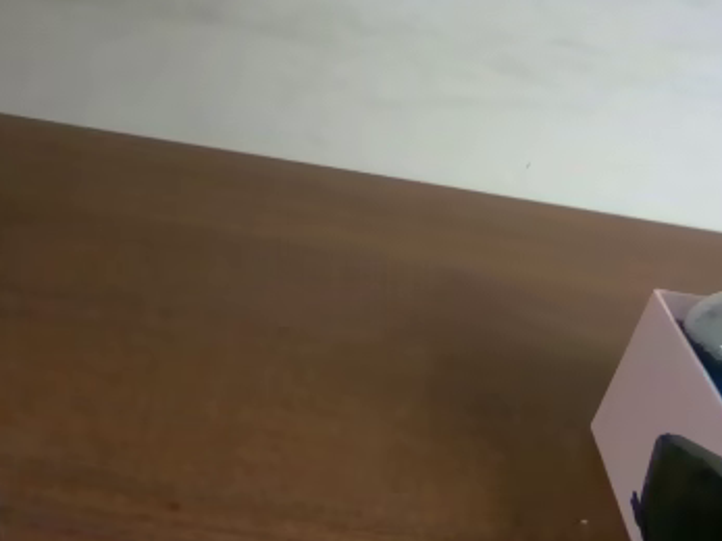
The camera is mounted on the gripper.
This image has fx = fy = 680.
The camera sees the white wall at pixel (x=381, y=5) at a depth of 0.55 m.
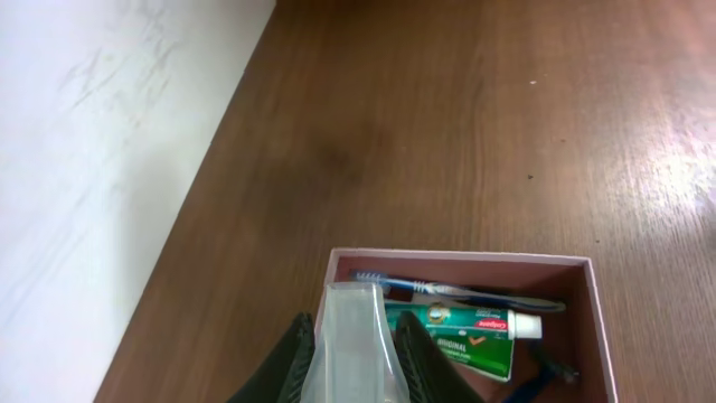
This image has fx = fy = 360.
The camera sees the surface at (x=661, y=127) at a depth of 0.37 m.
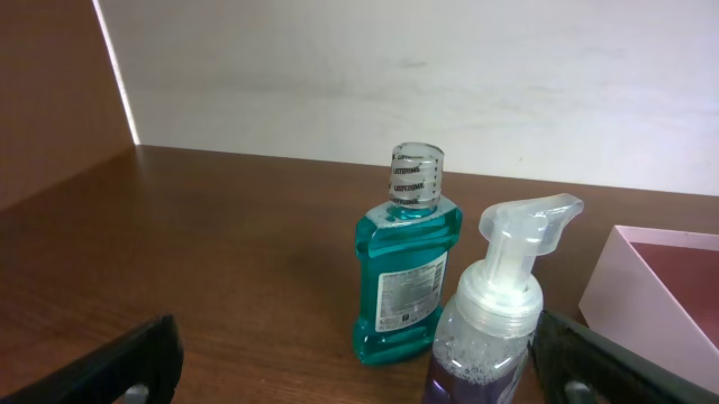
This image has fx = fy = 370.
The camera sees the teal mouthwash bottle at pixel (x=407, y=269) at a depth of 0.24 m.
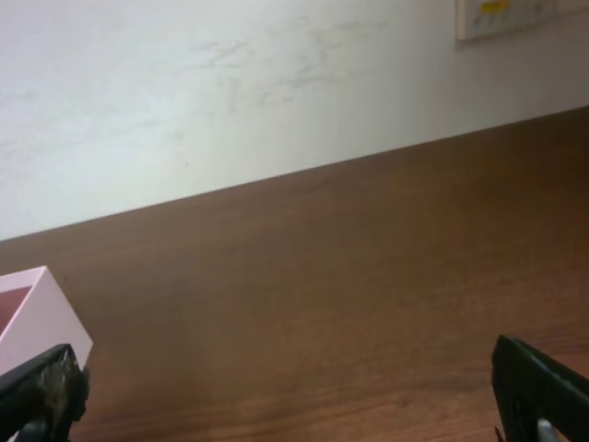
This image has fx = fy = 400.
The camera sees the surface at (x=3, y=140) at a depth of 0.54 m.
